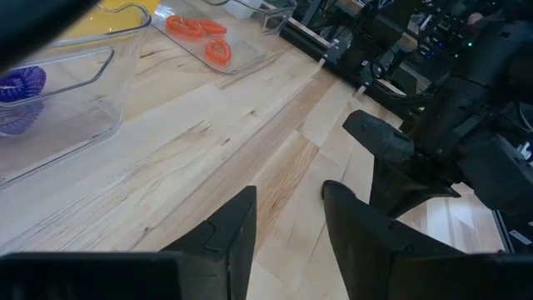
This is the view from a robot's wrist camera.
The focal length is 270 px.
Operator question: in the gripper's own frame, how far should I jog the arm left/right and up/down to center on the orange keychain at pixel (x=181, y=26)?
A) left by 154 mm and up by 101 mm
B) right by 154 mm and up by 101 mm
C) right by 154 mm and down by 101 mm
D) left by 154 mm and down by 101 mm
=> A
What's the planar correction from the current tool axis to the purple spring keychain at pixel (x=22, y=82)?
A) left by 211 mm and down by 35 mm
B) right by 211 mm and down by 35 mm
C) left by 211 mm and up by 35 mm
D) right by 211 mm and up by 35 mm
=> C
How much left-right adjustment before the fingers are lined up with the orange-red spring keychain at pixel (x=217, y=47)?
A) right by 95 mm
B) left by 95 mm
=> B
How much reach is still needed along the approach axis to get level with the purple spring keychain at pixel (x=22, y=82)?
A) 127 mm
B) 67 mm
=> A
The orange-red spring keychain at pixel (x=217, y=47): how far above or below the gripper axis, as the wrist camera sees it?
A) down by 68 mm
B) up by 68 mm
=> B
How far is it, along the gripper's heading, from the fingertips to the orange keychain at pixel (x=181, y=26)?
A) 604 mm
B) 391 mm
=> B
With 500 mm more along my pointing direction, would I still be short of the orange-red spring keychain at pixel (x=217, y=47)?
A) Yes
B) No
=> B
